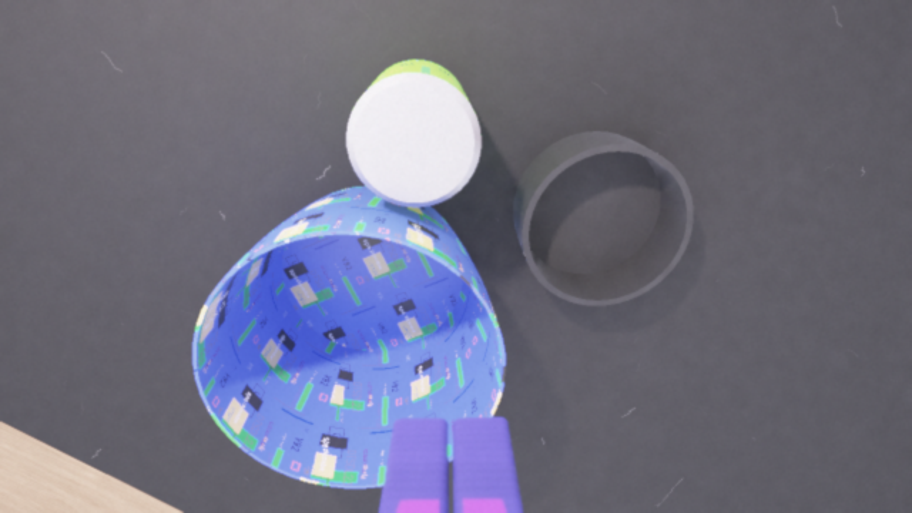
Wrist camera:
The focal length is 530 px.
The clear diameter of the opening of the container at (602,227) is 4.5 in.
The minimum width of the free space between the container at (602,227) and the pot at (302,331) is 1.5 in.
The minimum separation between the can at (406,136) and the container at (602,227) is 2.2 in.
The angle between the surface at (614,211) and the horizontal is 0 degrees.
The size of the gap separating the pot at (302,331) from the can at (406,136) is 0.4 in.
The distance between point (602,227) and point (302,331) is 10.2 in.
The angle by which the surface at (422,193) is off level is 0 degrees.
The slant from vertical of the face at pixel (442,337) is 11 degrees.
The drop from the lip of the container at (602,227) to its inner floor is 1.8 in.
